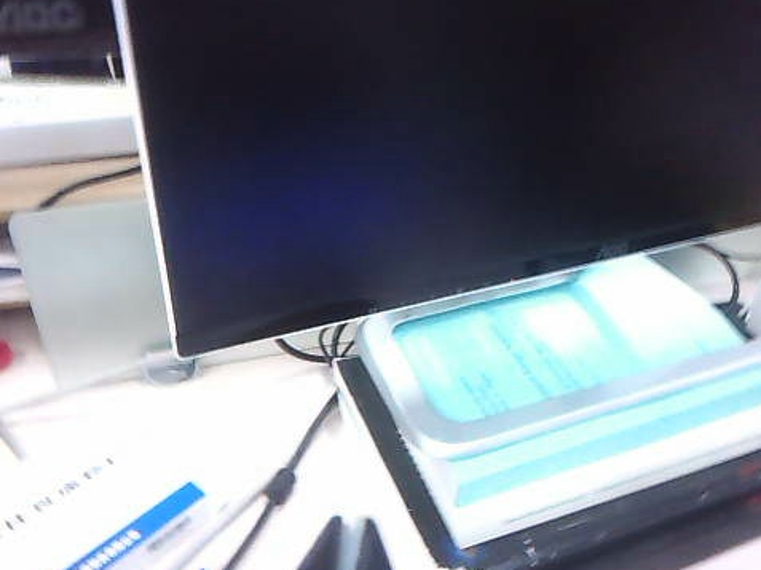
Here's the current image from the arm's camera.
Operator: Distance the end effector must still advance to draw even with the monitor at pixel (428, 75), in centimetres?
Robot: Something like 27.6 centimetres.
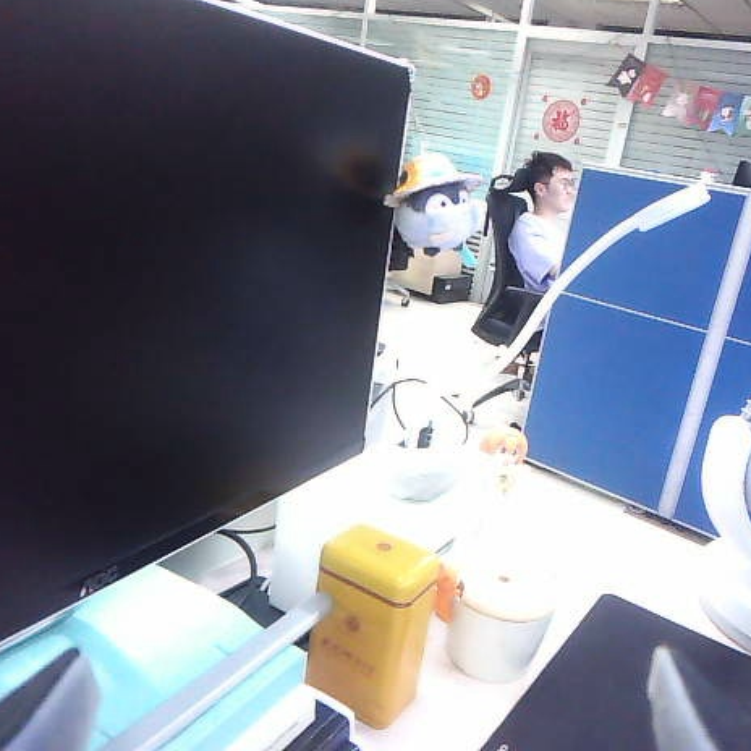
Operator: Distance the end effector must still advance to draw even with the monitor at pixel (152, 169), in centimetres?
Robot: Something like 30.4 centimetres.
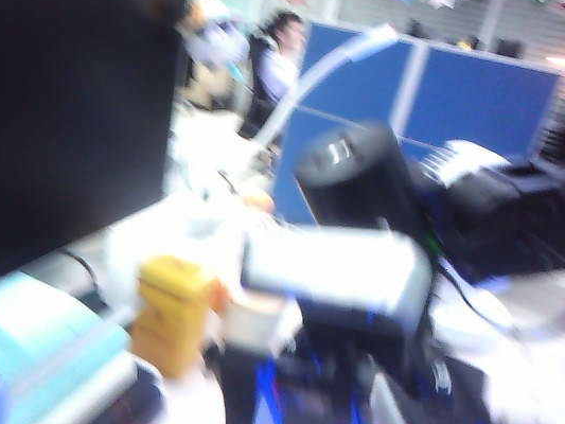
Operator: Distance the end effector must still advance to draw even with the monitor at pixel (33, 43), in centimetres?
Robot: Something like 31.3 centimetres.
